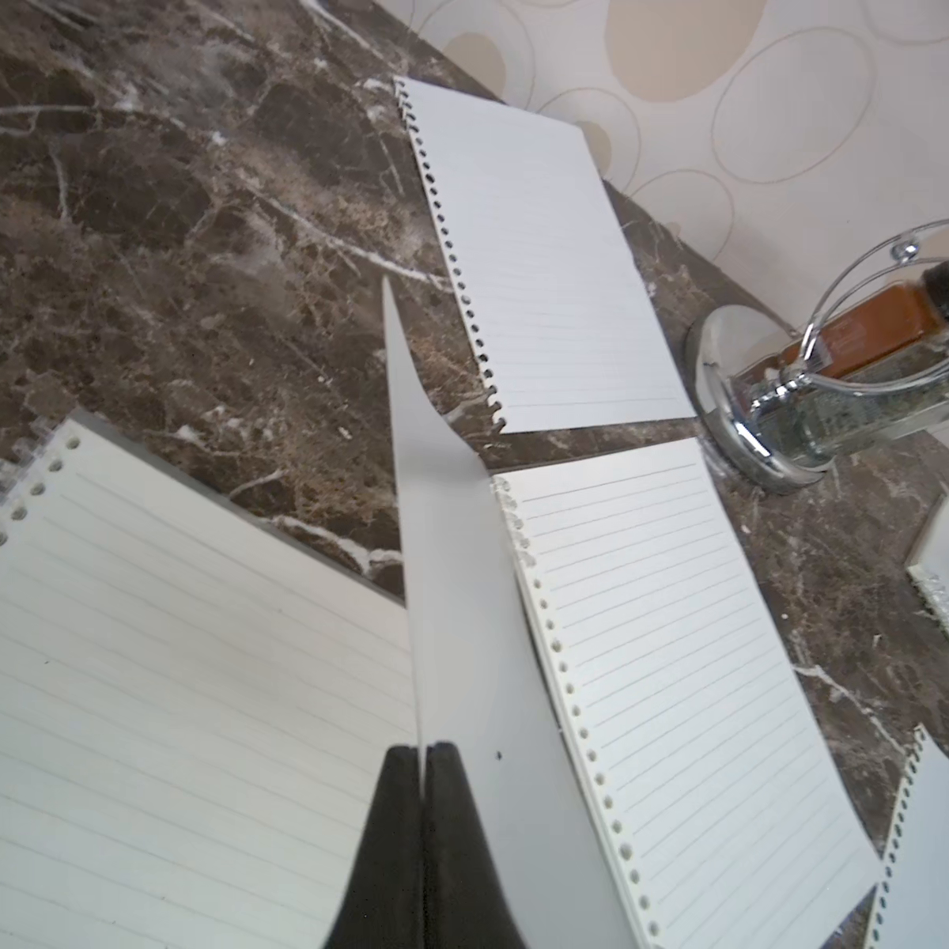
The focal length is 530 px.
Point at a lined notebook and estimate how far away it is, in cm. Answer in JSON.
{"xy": [573, 353], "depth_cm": 34.6}
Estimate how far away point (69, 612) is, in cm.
18.1
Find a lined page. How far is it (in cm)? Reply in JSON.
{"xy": [742, 858], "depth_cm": 26.6}
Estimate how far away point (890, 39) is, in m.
0.364
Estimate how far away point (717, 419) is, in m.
0.378
